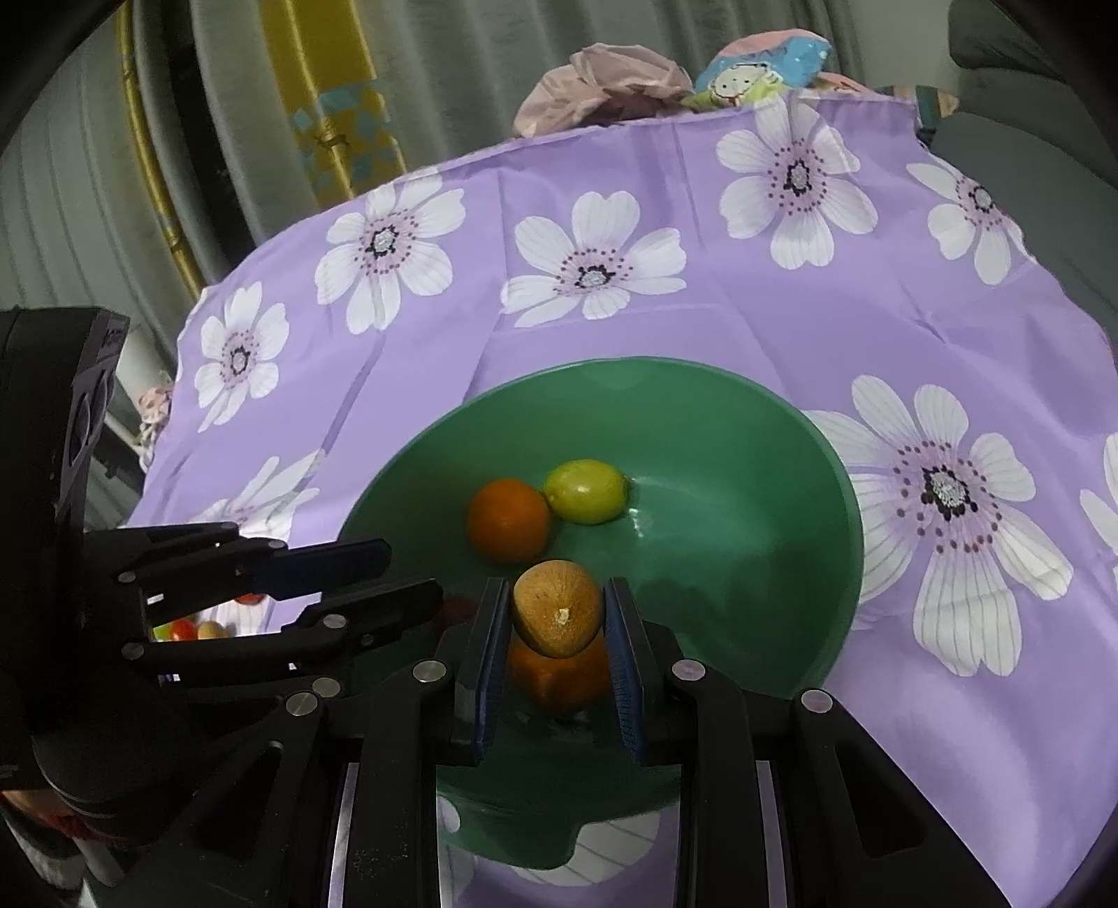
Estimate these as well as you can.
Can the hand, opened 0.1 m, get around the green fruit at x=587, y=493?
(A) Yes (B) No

(A) Yes

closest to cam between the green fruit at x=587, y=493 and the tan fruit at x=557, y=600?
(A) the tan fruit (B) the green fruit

(A) the tan fruit

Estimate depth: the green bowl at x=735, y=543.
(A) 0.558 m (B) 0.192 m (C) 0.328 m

(B) 0.192 m

